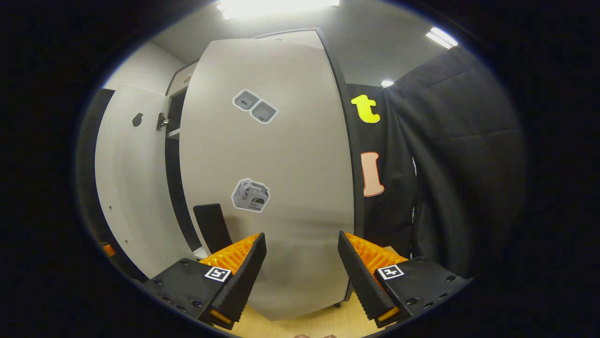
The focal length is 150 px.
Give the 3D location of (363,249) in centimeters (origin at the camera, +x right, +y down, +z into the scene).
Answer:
(5.2, 7.3, 10.3)

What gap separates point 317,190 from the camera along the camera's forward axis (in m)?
0.212

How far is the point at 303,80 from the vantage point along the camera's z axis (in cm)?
20.9

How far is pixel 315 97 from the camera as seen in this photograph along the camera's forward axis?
0.210m

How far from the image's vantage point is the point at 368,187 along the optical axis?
850mm

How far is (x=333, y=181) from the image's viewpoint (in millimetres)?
213

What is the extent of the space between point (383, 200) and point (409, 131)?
0.567 m

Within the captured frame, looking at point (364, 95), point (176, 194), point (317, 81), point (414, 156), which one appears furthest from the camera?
point (364, 95)

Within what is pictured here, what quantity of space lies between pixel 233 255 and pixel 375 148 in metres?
0.993

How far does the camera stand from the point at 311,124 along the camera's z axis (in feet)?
0.690

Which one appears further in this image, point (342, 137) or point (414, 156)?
point (414, 156)

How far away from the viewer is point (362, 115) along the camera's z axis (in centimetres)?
89.5

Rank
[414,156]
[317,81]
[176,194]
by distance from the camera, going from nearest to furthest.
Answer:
[317,81] → [176,194] → [414,156]

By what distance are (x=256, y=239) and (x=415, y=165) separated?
1.071 metres

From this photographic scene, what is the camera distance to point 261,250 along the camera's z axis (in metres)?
0.129

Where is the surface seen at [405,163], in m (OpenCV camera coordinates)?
(0.717, -0.074, 0.841)

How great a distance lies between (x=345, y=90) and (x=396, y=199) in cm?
93.7

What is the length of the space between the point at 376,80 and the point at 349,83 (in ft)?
1.030

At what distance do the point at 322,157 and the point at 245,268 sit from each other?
18.1cm

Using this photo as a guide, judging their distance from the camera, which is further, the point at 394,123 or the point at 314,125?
the point at 394,123

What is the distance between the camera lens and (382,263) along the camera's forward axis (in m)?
0.076

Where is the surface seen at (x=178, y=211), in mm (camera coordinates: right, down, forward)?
(-393, 144, 343)

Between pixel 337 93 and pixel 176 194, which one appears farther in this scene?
pixel 176 194
